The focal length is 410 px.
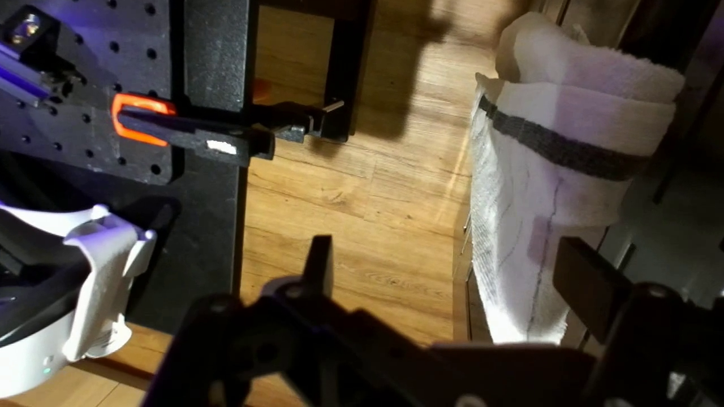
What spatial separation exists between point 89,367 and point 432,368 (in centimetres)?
179.0

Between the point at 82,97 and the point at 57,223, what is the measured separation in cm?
9.5

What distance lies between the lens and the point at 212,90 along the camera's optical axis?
267mm

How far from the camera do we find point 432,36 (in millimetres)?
1009

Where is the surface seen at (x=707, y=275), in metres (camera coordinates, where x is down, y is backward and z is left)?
(0.031, -0.180, -0.148)

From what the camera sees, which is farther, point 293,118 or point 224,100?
point 293,118

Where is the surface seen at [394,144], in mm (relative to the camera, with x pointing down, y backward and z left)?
(-158, -1099, -78)

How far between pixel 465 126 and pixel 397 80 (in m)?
0.210

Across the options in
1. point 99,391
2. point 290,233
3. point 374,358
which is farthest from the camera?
point 99,391

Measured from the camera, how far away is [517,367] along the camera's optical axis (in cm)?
8.9

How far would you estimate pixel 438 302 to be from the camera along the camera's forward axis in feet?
4.090

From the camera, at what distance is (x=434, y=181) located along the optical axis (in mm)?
1118

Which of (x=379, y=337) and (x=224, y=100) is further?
(x=224, y=100)

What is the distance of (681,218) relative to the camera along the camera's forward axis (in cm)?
20.5

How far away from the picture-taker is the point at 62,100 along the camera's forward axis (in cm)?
27.9

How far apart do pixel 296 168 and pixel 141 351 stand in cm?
90.1

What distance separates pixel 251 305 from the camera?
0.117 metres

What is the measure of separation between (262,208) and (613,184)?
1.121 metres

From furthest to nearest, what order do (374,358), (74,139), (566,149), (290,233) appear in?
(290,233) → (74,139) → (566,149) → (374,358)

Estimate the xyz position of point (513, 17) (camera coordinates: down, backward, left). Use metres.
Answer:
(-0.443, -0.982, -0.350)

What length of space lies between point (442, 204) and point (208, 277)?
88.1cm

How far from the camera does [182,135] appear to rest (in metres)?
0.237
